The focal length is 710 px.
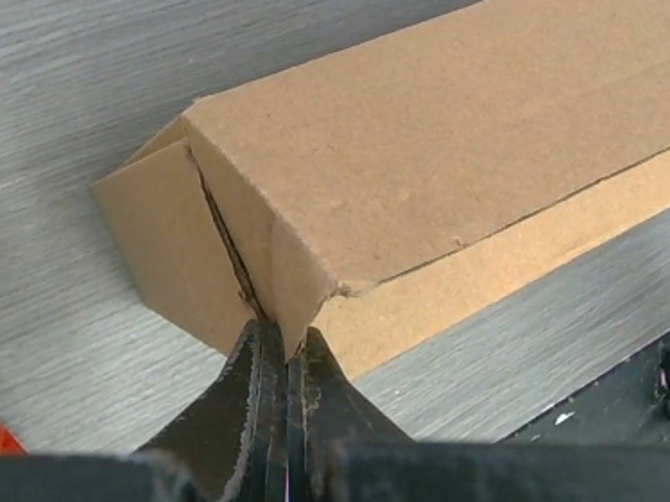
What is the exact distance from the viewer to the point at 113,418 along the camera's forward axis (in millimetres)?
306

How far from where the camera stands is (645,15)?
16.6 centimetres

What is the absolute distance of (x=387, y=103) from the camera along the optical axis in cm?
14.0

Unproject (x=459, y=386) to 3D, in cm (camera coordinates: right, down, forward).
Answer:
(6.9, 7.5, 39.5)

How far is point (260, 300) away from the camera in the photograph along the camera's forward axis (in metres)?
0.143

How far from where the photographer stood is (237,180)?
0.416 feet

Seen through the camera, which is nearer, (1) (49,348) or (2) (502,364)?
(1) (49,348)

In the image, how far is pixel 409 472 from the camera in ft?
0.112

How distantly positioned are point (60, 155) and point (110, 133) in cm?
2.3

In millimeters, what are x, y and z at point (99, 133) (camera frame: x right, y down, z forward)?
(-103, -51, 301)

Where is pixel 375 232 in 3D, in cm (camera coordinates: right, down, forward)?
(0.6, -0.3, 11.3)

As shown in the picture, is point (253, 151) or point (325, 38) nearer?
point (253, 151)

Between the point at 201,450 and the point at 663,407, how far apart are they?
1.515 ft

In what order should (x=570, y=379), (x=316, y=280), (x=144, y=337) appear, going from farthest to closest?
(x=570, y=379), (x=144, y=337), (x=316, y=280)

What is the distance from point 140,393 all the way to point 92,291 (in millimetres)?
51

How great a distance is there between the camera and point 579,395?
43.7 centimetres

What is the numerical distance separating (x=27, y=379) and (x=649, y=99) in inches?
10.07

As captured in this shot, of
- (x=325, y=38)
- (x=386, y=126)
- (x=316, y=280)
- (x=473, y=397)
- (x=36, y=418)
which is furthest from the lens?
(x=473, y=397)

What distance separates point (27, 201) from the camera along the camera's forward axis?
288 mm

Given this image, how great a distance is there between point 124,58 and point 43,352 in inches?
5.20

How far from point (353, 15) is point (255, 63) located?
62 mm

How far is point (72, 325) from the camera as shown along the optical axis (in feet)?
0.976

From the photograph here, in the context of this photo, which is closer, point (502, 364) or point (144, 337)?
point (144, 337)
